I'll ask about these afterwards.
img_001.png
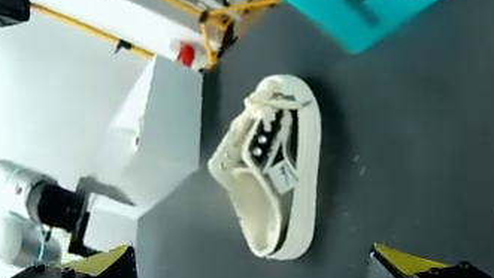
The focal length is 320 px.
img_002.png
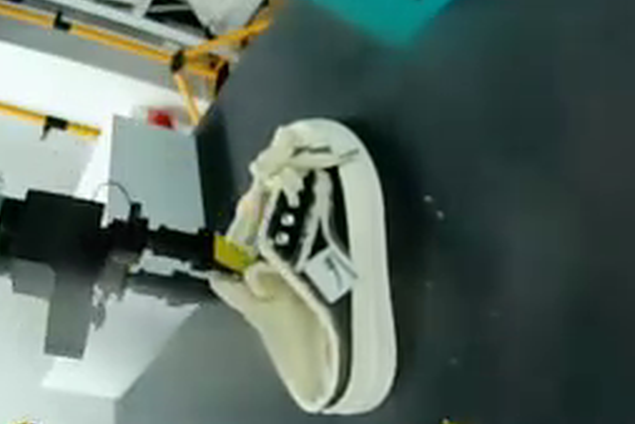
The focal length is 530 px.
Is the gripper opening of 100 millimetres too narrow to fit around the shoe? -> Yep.
